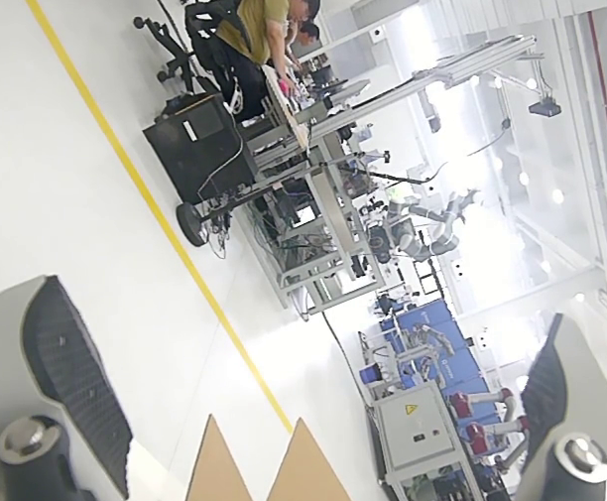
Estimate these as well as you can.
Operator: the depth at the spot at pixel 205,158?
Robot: Roughly 268.7 cm.
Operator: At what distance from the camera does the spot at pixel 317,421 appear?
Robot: Roughly 353.6 cm.
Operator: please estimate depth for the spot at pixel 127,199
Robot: Roughly 217.1 cm.
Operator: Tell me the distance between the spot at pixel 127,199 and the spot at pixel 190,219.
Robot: Roughly 52.4 cm.
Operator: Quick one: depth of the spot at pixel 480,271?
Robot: Roughly 674.5 cm.
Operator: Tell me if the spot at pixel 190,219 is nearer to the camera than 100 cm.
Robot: Nope.
